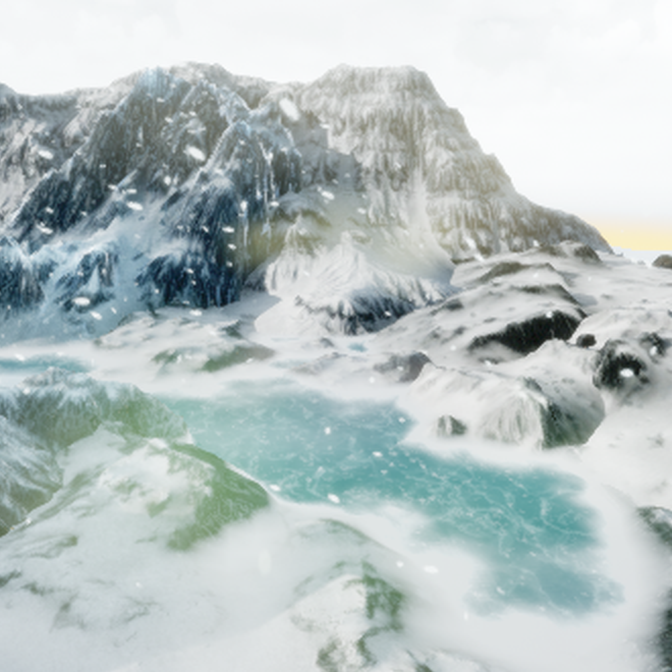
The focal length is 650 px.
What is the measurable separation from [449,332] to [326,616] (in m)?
6.11

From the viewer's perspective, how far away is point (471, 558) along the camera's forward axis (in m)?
5.21

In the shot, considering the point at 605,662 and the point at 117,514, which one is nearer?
the point at 605,662

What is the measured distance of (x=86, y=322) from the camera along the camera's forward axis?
1089cm

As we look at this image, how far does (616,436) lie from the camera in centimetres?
666

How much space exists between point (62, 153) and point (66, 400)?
13.9 m

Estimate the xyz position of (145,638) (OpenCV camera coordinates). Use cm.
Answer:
(-112, 178, 399)

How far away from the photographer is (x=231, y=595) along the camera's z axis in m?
4.45

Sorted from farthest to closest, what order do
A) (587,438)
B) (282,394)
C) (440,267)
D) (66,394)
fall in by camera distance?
(440,267)
(282,394)
(587,438)
(66,394)

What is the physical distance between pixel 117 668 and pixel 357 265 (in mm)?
10223

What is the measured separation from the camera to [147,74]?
655 inches

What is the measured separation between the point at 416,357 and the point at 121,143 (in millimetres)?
10321

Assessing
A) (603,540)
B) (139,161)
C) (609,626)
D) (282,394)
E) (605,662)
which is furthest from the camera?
(139,161)

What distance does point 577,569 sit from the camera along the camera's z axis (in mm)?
5181

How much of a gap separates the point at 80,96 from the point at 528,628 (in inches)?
804

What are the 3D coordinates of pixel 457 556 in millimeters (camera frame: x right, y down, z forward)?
(956, 1718, 5197)

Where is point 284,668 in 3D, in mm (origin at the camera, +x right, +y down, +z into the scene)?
(-290, 1872, 3807)

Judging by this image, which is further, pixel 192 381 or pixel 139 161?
pixel 139 161

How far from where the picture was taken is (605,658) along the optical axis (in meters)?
4.01

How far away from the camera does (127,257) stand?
12919mm

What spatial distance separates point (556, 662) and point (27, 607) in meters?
3.30

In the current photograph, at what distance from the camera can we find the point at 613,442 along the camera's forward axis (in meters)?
6.59

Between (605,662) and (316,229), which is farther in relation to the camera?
(316,229)
